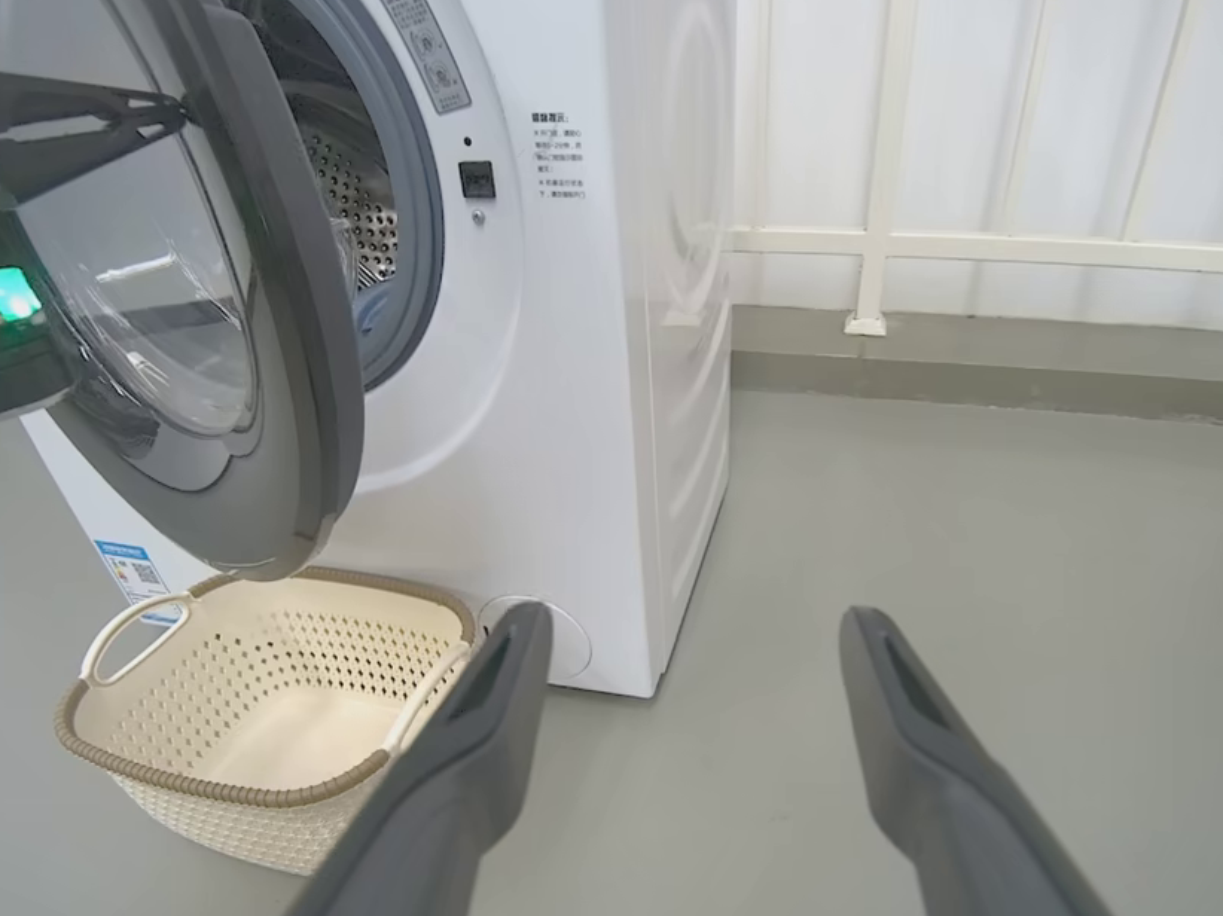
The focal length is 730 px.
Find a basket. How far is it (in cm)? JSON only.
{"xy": [247, 727], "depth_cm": 64.8}
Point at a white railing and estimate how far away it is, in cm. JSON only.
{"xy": [875, 241], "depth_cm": 109.1}
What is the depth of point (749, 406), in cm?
119.5
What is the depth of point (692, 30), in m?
0.513
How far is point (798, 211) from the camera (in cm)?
114.6
